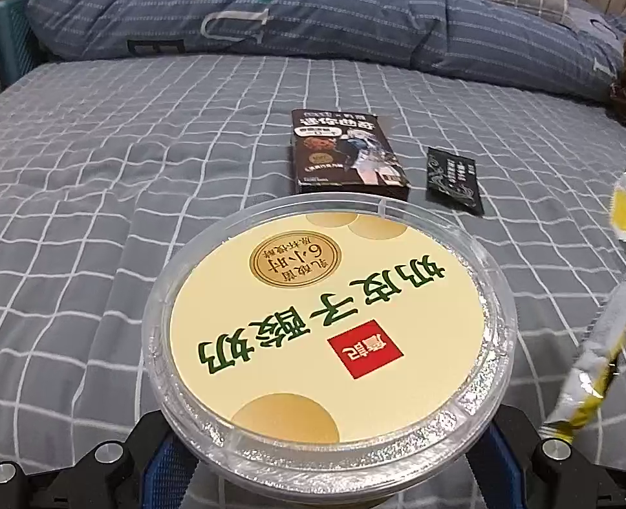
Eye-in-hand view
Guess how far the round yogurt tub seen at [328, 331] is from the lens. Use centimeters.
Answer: Looks like 8.1 cm.
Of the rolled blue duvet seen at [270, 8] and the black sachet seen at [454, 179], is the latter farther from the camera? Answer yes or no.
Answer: No.
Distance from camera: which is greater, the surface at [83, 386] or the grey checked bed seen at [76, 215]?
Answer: Farther: the grey checked bed seen at [76, 215]
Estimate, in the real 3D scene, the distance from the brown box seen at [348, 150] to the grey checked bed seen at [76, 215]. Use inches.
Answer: Straight line: 10.1 in.
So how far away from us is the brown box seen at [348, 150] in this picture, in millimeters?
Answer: Approximately 346 mm.
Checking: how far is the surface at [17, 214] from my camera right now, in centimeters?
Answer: It's 31.5 cm away.
